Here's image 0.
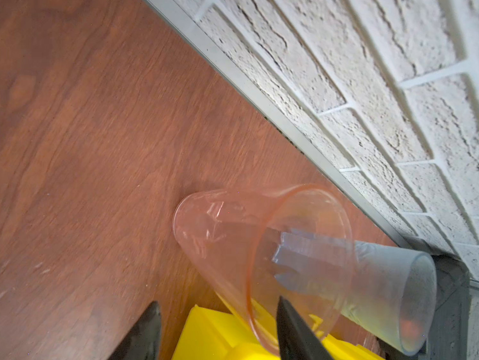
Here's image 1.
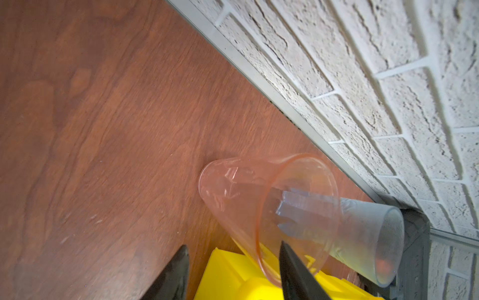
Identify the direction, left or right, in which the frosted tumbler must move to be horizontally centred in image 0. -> left
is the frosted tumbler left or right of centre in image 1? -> right
